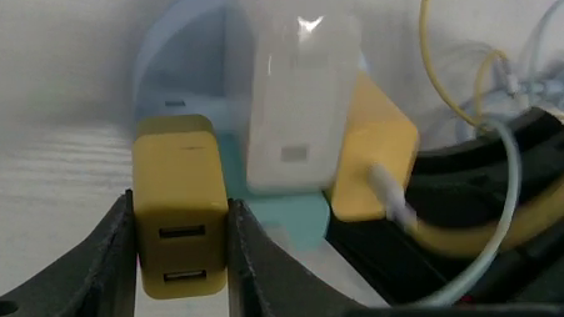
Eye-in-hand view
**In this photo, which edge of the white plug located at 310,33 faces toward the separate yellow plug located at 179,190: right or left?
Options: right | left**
left

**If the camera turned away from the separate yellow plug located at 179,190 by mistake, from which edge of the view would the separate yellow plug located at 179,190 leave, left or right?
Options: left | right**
left

